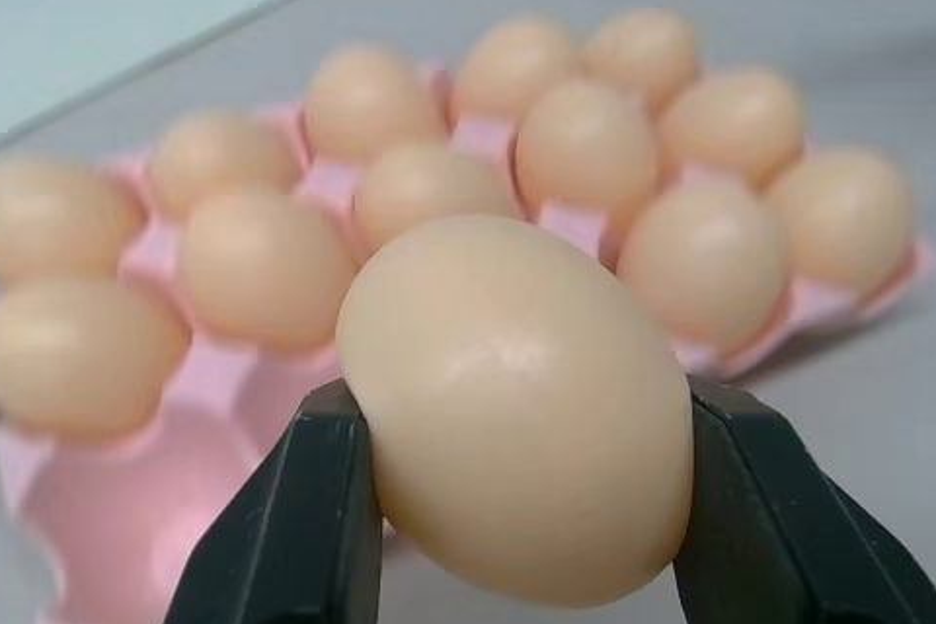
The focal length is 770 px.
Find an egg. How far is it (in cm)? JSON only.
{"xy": [519, 390], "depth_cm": 8.2}
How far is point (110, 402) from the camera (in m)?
0.166
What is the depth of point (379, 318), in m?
0.093
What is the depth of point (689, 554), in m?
0.085
